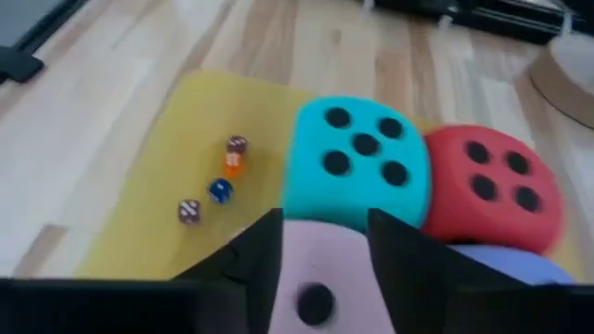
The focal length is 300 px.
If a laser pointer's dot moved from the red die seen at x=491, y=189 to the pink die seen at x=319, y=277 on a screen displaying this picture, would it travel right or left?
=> Left
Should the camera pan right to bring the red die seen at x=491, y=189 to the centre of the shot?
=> Yes
